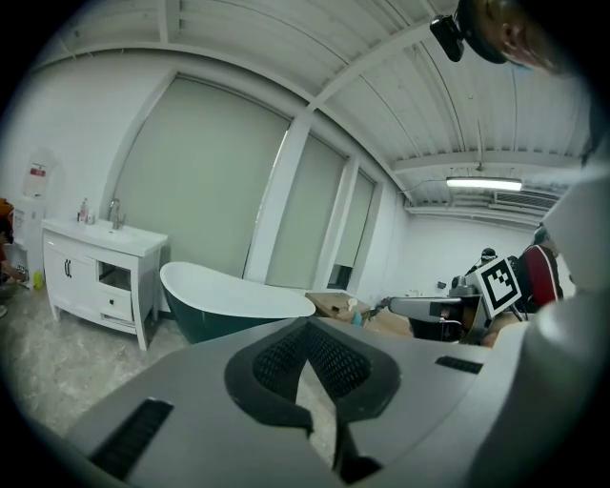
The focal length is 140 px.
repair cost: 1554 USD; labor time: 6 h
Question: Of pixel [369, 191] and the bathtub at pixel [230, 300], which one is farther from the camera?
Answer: Pixel [369, 191] is the farther one.

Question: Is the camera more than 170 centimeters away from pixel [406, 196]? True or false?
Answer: True

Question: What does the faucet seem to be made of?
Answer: Shiny metal

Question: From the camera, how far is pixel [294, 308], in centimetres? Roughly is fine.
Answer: Estimated at 133 centimeters.

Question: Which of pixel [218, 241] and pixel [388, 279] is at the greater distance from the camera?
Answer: Looks like pixel [388, 279].

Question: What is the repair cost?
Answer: The repair cost is 1554 USD.

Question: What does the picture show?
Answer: A fisheye view over a gripper shows a white room with a sink cabinet, a dark green and white bathtub, covered windows and some people and equipment at the sides.

